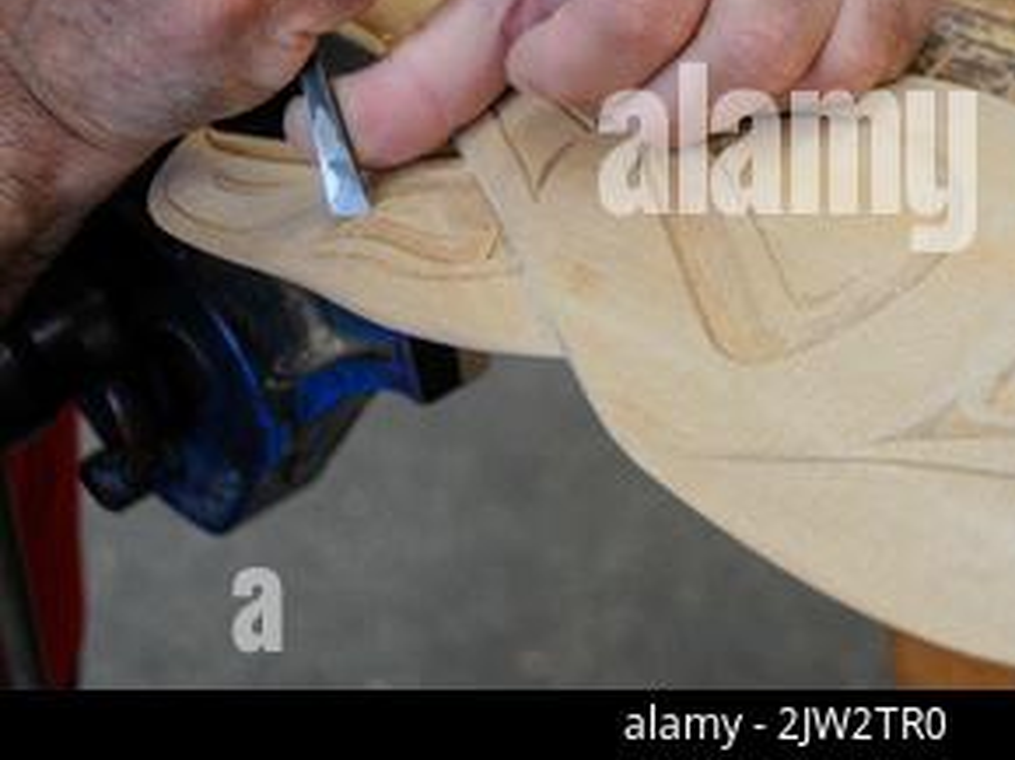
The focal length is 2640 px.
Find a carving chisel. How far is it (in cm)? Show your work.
Pixel: (334, 145)
Opposite edges: (313, 57), (351, 218)
Span in pixels = √((351 − 313)² + (218 − 57)²) = 165 px
Physical span ≈ 3.4 cm
Distance = focal length × physical span ÷ span in pixels = 2640 × 3.4 ÷ 165 = 54.4 cm
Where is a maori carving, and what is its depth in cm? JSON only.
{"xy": [950, 372], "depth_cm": 48.4}
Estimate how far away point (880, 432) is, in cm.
47.5
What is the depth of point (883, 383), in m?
0.485
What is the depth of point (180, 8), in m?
0.520
